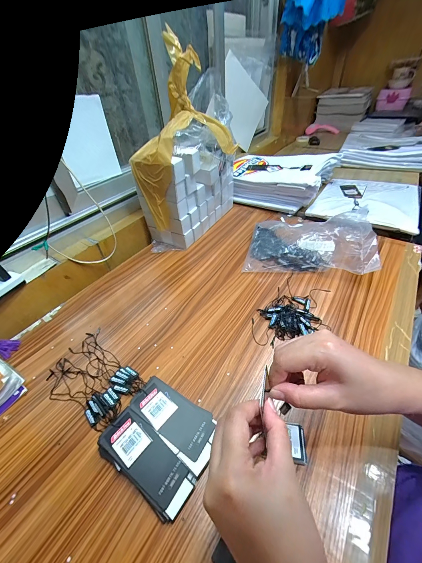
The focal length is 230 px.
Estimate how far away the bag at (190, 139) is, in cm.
59.2
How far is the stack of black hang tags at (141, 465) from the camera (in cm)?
28.1
